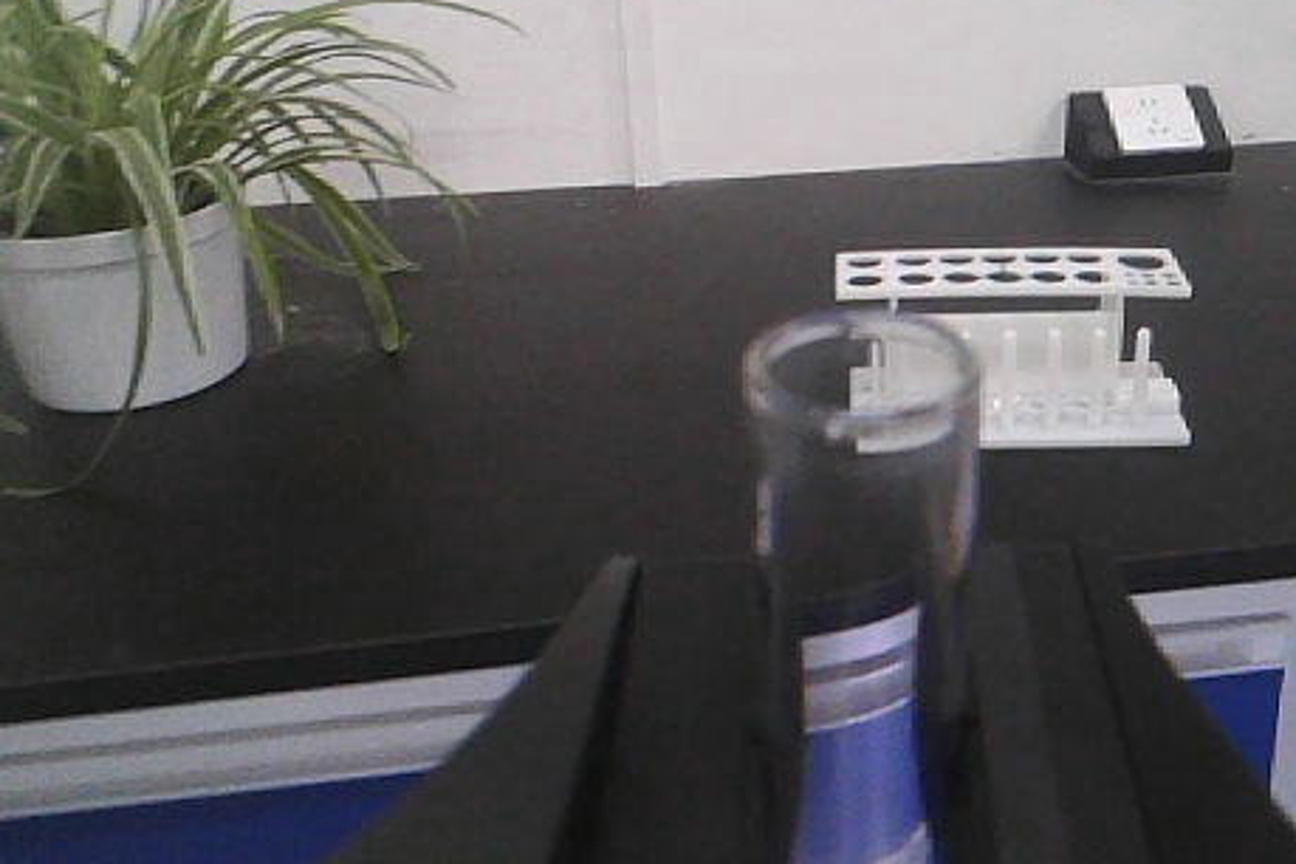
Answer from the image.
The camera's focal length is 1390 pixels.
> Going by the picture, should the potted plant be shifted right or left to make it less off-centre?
right
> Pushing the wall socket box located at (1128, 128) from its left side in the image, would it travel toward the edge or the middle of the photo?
the edge
